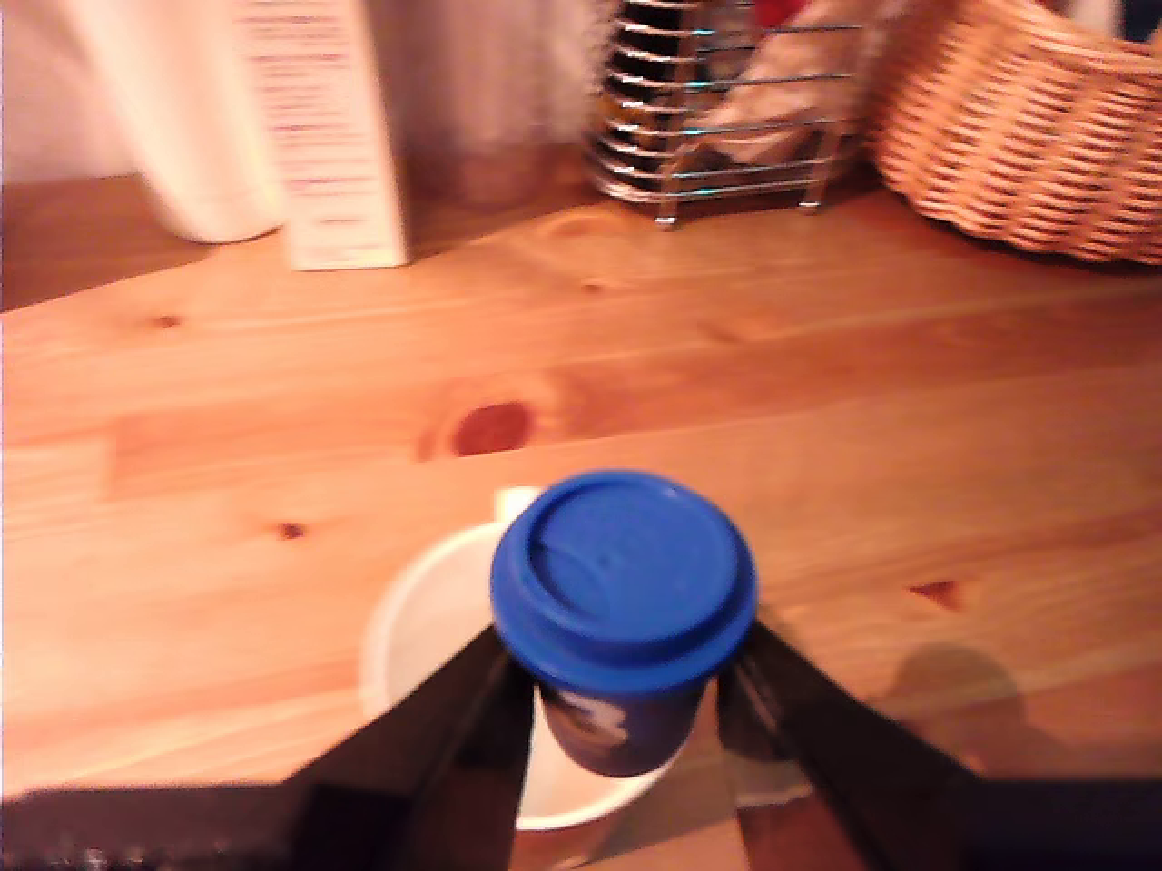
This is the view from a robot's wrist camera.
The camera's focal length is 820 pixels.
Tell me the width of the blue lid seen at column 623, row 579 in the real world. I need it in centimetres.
around 3.4 centimetres
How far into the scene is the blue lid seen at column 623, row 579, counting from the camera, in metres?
around 0.104 metres
